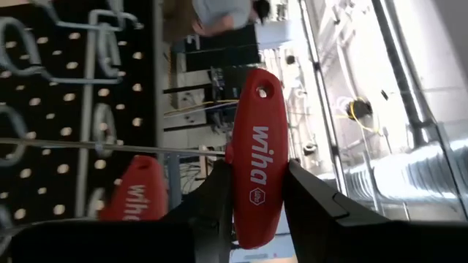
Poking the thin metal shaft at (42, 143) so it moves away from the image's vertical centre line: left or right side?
right
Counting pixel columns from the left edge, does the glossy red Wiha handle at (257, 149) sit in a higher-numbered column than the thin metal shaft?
yes
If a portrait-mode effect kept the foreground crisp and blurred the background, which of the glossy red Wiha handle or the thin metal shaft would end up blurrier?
the thin metal shaft
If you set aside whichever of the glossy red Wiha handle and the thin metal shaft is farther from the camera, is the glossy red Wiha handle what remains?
yes
